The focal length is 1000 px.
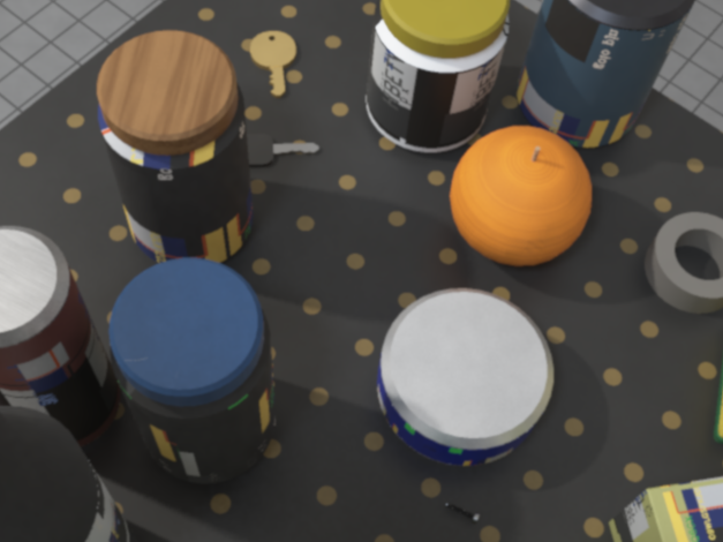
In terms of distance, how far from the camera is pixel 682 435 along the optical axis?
513 mm

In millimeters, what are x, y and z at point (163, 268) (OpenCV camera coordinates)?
(-81, -1, 408)

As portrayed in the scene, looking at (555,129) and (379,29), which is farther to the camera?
(555,129)

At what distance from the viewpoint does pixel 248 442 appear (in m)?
0.45

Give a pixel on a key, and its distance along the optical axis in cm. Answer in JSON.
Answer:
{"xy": [266, 149], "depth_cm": 57.8}

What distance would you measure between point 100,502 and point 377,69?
0.28 metres

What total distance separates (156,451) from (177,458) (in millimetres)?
14

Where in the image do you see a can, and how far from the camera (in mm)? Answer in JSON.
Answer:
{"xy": [464, 376], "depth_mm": 484}

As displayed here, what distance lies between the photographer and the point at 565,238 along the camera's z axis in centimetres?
51.4

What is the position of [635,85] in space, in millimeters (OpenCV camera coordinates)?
(148, -100, 543)

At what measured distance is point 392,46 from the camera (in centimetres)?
52.0

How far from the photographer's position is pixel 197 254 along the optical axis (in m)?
0.52

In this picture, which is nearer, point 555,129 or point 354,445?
point 354,445

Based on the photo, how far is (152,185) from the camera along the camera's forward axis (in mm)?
463

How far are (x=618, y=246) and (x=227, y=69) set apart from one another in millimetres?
245

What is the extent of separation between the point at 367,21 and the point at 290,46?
54 mm

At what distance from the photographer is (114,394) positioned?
486 millimetres

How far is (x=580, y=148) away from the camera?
59.4 centimetres

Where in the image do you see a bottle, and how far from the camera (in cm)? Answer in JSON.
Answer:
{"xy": [8, 498], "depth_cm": 31.0}
